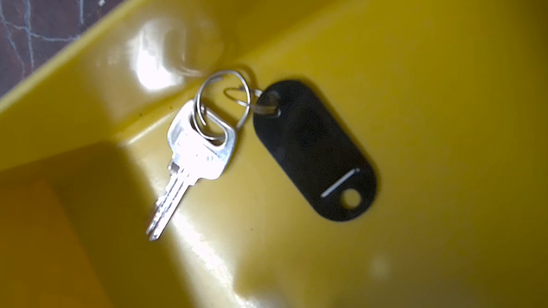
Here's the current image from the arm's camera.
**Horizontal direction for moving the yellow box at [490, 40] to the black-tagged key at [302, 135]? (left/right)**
left

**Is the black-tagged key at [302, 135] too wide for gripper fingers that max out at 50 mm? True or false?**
false

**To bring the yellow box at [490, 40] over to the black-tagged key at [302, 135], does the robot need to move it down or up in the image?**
down

